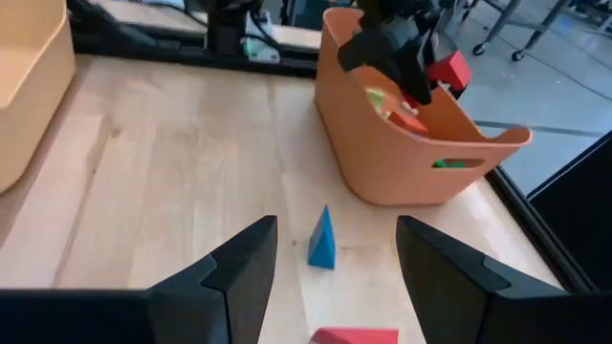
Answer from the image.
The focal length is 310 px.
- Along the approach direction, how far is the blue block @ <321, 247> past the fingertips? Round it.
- 5 in
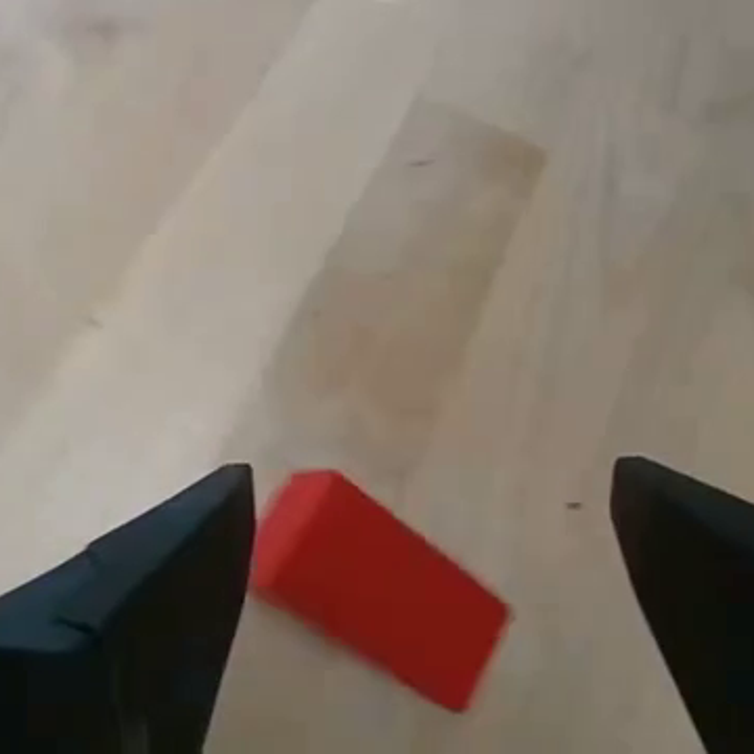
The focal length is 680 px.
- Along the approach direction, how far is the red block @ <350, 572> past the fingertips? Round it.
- 1 in
